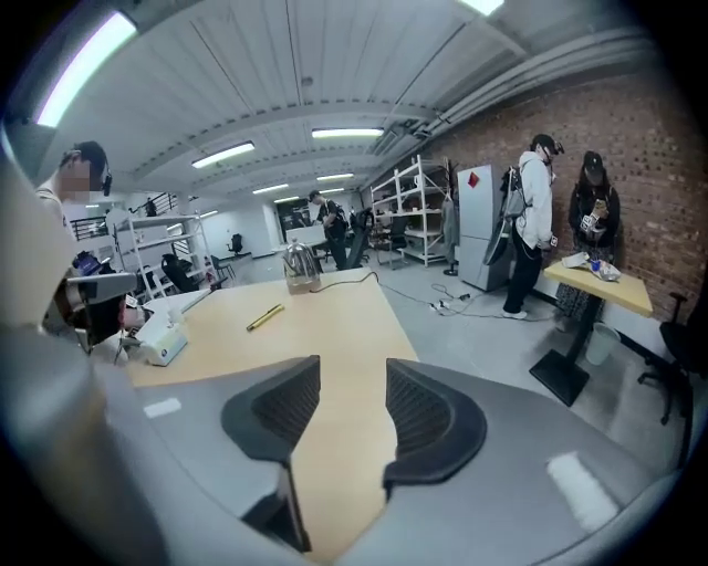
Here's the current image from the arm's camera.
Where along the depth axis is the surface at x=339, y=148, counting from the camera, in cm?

362.5 cm.

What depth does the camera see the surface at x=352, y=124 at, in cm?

254.6 cm.

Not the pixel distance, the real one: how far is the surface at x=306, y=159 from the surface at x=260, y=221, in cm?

260.4 cm.

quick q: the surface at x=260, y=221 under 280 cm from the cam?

No.

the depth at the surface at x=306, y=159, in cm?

360.0 cm.

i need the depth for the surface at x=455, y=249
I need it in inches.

91.5 in.

